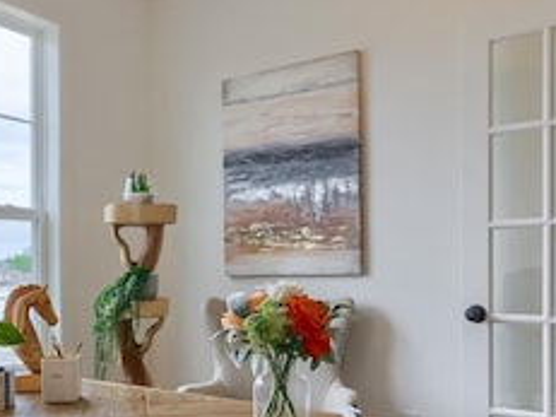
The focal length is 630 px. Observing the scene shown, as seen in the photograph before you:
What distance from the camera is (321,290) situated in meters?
2.98

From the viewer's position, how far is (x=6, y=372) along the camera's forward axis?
156cm

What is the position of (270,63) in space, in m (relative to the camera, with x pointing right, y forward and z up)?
(-0.05, 3.19, 0.68)

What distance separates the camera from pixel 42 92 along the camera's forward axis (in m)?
3.09

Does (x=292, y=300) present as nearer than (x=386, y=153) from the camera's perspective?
Yes

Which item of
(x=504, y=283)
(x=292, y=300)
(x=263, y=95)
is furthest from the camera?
(x=263, y=95)

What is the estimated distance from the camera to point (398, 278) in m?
2.79

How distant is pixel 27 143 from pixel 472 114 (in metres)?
2.02

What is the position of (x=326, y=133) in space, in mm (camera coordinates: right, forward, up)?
(206, 2980, 323)

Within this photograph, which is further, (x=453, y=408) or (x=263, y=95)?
(x=263, y=95)

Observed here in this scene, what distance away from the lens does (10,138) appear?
296cm

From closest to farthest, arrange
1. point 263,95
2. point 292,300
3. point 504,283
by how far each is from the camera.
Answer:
point 292,300
point 504,283
point 263,95

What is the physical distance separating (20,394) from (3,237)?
1337mm

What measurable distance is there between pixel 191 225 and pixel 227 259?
32cm

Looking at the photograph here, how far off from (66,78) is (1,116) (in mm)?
367

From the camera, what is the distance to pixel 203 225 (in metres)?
3.35

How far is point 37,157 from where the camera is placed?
3.07 meters

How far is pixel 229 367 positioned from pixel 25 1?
1.89m

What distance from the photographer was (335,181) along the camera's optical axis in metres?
2.94

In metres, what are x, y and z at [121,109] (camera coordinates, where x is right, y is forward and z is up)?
(-0.85, 3.42, 0.51)

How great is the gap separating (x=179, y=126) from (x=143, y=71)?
390mm

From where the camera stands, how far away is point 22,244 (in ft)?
9.72

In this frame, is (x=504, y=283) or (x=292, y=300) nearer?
(x=292, y=300)
